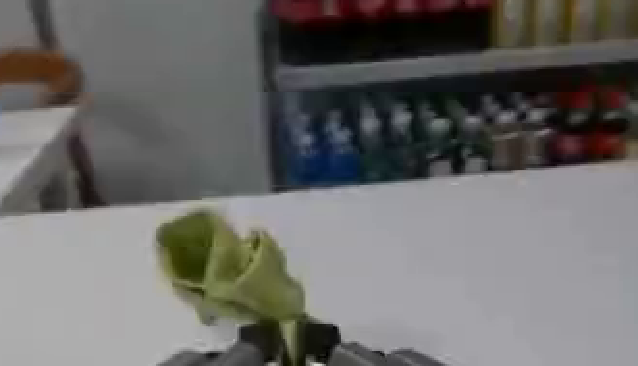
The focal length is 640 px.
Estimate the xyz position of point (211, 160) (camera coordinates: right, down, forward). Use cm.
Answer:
(-34.8, -7.1, 200.4)

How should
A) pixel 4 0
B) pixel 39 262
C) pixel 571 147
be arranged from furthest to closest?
pixel 4 0
pixel 571 147
pixel 39 262

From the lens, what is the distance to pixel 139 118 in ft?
6.333

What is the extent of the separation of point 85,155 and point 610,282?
128.0 cm

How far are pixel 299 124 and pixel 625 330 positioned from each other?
43.72 inches

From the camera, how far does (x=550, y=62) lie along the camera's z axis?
4.467 ft

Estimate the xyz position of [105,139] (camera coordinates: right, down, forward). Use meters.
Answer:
(-0.677, -0.137, 1.947)

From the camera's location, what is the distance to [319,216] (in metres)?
0.603

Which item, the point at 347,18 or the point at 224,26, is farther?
the point at 224,26

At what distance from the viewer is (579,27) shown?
1.376 meters

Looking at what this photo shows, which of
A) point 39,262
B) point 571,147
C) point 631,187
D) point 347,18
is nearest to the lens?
point 39,262

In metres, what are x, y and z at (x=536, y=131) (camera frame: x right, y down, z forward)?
(0.466, -0.111, 1.433)

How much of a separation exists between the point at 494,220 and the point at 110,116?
1.580m

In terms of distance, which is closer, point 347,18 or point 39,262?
point 39,262

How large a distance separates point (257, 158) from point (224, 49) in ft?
1.190

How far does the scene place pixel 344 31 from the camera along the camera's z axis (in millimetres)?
1344

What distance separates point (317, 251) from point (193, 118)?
4.830 feet

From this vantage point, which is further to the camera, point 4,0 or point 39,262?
point 4,0

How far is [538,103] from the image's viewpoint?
149.7 cm

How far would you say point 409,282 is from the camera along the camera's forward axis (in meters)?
0.499

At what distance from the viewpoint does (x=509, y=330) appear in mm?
442

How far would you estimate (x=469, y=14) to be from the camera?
135.7 centimetres

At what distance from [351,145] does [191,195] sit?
797mm
